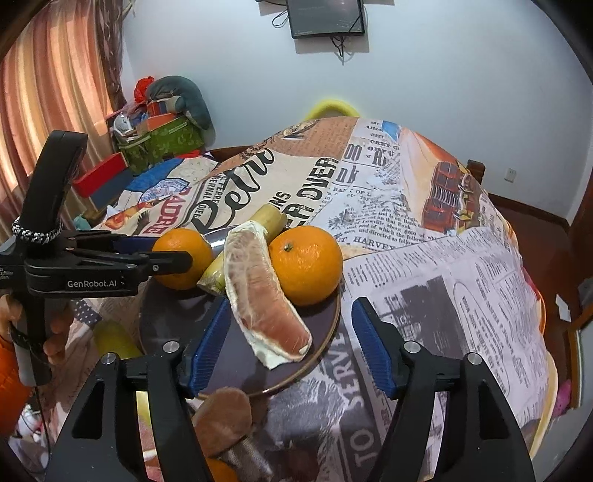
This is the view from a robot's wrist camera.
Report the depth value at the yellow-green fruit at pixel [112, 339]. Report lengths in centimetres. 12.9 centimetres
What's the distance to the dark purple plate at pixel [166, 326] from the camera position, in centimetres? 18.4 centimetres
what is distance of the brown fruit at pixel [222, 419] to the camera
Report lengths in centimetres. 9.8 centimetres
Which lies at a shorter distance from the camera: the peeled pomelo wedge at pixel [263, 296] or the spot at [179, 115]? the peeled pomelo wedge at pixel [263, 296]
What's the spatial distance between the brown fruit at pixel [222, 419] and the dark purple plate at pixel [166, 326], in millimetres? 118 millimetres
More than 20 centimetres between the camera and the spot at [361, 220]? yes
